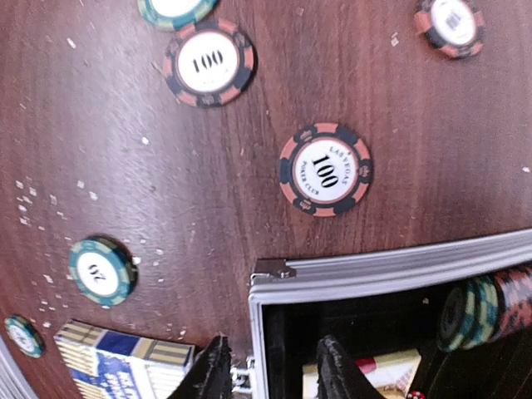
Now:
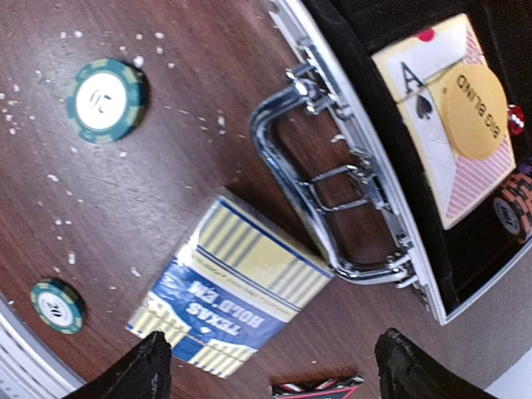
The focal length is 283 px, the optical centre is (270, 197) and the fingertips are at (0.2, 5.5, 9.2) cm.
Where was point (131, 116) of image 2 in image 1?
[124, 292]
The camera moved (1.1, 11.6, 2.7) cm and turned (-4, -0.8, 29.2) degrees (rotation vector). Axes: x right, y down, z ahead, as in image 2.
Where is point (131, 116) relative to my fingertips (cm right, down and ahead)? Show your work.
Same point in image 1: (124, 292)
Lens distortion: too large to triangulate
Depth ≈ 11.1 cm
Right of the camera ≈ -6.1 cm
Down from the camera ≈ -3.6 cm
From the fingertips = (right, down, depth) − fingertips = (-6.1, -3.6, 11.1) − (0.2, 5.5, 9.2) = (-6.3, -9.1, 1.9) cm
Between the fingers? no
